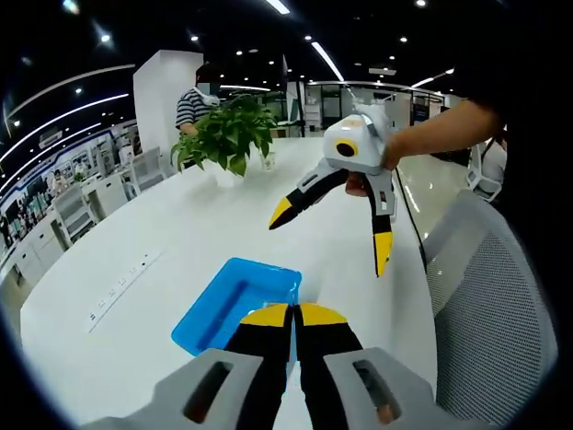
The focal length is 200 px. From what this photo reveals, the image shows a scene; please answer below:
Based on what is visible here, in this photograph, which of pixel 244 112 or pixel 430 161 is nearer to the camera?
pixel 244 112

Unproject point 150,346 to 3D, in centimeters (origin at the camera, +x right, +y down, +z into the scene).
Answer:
(-21.7, 20.6, 19.5)

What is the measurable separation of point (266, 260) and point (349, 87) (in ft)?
20.665

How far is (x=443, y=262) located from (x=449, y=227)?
2.79 inches

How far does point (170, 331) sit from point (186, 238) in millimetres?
271

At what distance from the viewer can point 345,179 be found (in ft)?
0.864

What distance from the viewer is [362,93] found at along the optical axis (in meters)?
4.797

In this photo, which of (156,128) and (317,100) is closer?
(156,128)

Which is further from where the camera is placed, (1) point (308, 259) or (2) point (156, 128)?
(2) point (156, 128)

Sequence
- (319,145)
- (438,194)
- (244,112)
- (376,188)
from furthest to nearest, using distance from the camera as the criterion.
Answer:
(438,194), (319,145), (244,112), (376,188)

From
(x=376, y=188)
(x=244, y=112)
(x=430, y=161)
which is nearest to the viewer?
(x=376, y=188)

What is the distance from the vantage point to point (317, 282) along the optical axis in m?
0.311

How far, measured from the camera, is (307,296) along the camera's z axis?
0.288 metres

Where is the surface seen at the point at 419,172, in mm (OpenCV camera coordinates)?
(2523, -811, 2998)

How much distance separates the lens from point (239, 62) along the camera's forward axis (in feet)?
11.599

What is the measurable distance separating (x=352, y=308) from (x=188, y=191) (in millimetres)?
763

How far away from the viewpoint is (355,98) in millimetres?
4968

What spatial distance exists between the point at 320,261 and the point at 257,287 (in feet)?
0.414

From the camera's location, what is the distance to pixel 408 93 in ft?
13.705

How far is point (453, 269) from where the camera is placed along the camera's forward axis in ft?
0.846

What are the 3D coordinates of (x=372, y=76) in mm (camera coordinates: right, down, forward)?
(2546, -4137, 4298)

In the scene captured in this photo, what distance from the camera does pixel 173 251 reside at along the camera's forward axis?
0.407 meters

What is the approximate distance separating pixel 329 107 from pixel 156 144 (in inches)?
196.88
